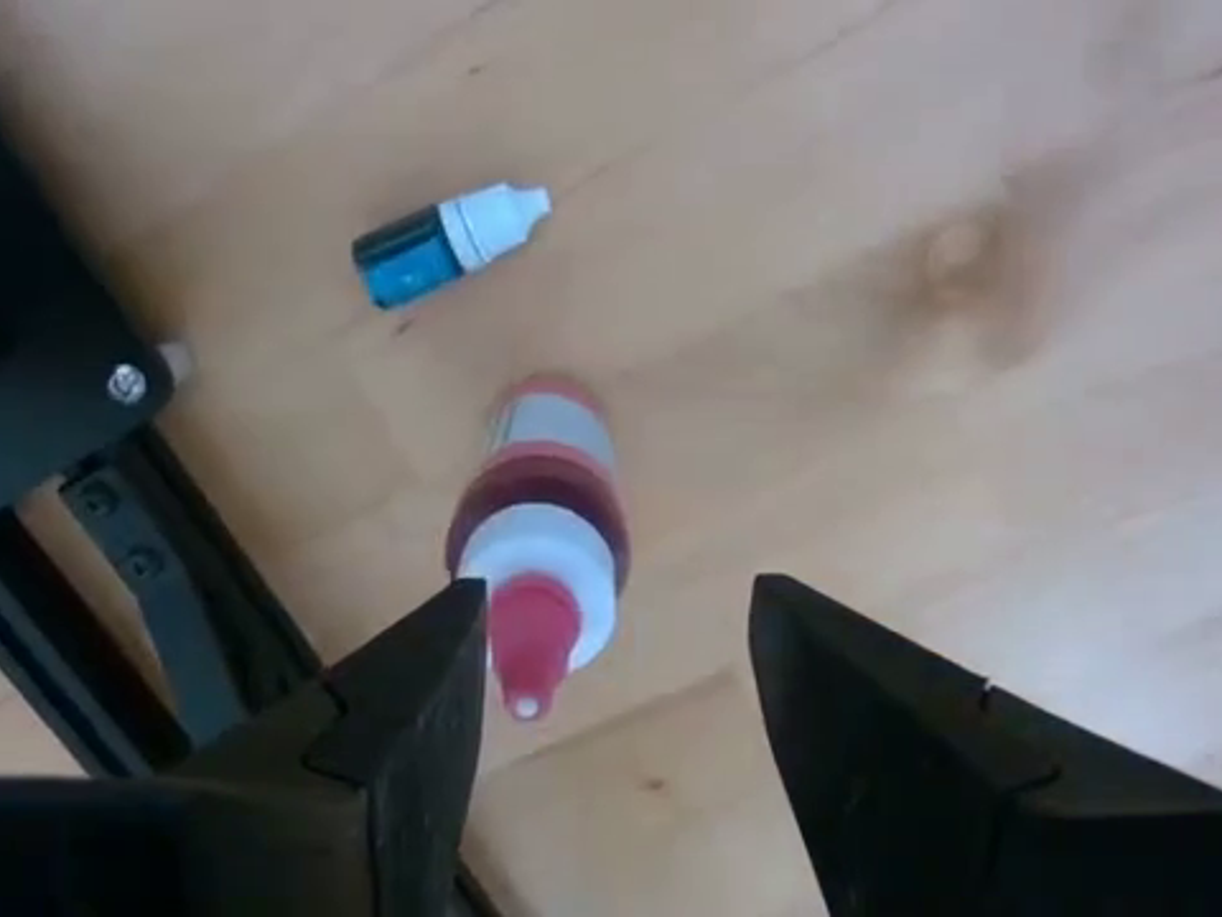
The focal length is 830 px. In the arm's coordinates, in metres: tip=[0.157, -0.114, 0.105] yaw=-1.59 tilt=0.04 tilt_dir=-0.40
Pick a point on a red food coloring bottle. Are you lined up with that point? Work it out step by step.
Red food coloring bottle: pixel (543, 520)
Spot straight below the gripper: (573, 502)
Offset right in the picture ≈ -0.006 m
Offset up in the picture ≈ -0.002 m
Picture right, in the arm's axes = (cos(yaw), sin(yaw)) = (cos(-1.59), sin(-1.59)) = (-0.019, -1.000)
Picture up, in the arm's axes = (-sin(yaw), cos(yaw)) = (1.000, -0.019)
Move = offset right × picture right + offset up × picture up = -0.006 × (-0.019, -1.000) + (-0.002) × (1.000, -0.019) = (-0.002, 0.006) m
New position = tip + move = (0.157, -0.114) + (-0.002, 0.006) = (0.155, -0.108) m
Length of the move = √((-0.002)² + 0.006²) = 0.006 m
Lined up (within 0.02 m)? 0.006 < 0.02, so yes
